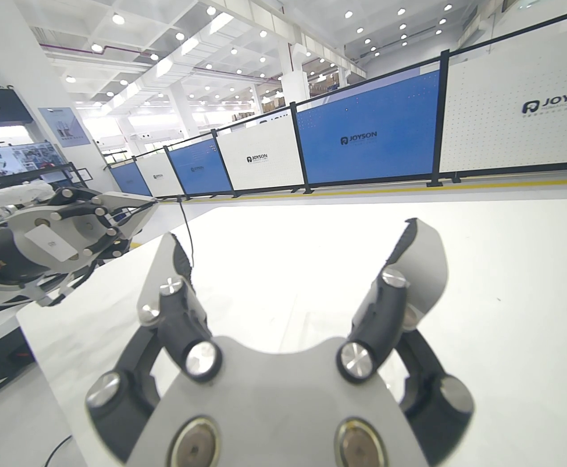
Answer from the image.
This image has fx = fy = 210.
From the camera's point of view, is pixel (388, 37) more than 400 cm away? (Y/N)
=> Y
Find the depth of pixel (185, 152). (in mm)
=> The depth is 3201 mm.
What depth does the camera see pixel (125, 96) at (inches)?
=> The depth is 237.6 in.
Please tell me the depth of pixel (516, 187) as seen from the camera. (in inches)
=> Its depth is about 57.3 in.
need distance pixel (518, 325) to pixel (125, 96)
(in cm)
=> Around 892.3 cm.
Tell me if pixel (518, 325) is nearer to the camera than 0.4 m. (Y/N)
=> Y
